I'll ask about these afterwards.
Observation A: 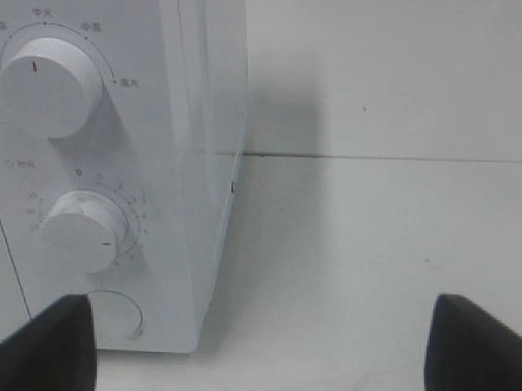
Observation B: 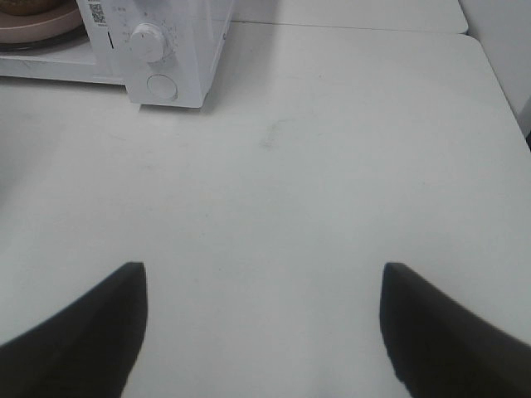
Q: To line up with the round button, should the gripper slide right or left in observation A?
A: left
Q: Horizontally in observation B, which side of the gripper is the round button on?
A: left
